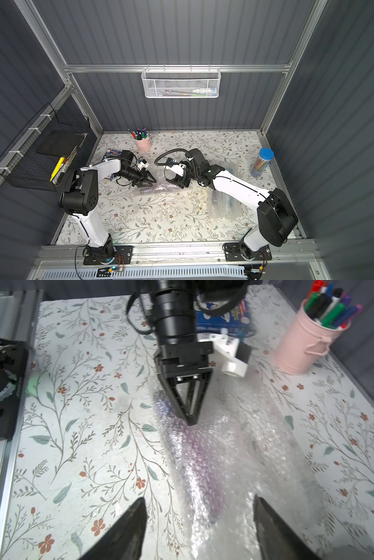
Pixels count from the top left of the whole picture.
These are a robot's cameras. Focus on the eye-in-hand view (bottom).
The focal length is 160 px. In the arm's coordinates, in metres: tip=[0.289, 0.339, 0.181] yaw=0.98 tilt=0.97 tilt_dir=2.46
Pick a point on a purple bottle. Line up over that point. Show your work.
Purple bottle: pixel (203, 459)
Spot straight below the gripper: (188, 508)
Error right in the picture ≈ 0.023 m
Error up in the picture ≈ 0.072 m
Picture right, in the arm's axes = (cos(yaw), sin(yaw)) = (cos(0.98), sin(0.98)) = (0.557, 0.830)
Picture up, in the arm's axes = (-sin(yaw), cos(yaw)) = (-0.830, 0.557)
Move = error right × picture right + error up × picture up = 0.023 × (0.557, 0.830) + 0.072 × (-0.830, 0.557) = (-0.047, 0.059) m
New position = tip + move = (0.289, 0.339) + (-0.047, 0.059) = (0.242, 0.398) m
Distance to move = √((-0.047)² + 0.059²) = 0.075 m
Lined up already (within 0.02 m)? 0.075 ≥ 0.02, so no
